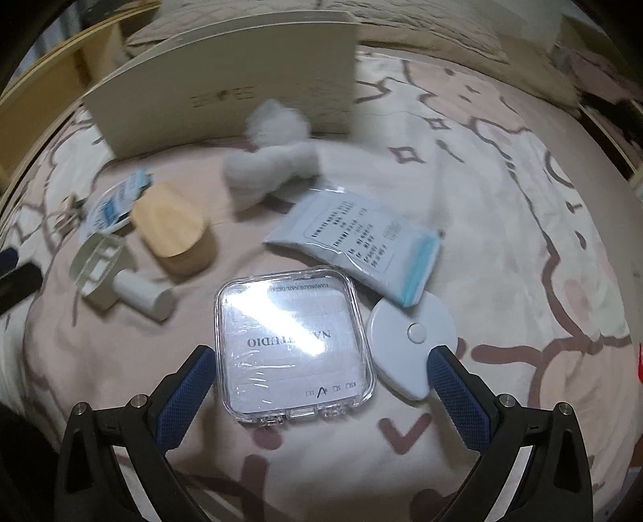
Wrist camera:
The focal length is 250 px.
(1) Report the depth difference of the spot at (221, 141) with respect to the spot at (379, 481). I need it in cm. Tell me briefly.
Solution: It's 10.6 cm farther away.
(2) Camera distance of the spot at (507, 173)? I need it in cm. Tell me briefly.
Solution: It's roughly 18.9 cm from the lens.
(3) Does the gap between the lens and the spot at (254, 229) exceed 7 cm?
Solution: Yes.
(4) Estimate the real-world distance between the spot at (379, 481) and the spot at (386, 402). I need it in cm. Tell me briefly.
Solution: Estimated: 4.4 cm.
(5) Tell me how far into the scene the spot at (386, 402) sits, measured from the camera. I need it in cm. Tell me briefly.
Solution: Approximately 10.8 cm.
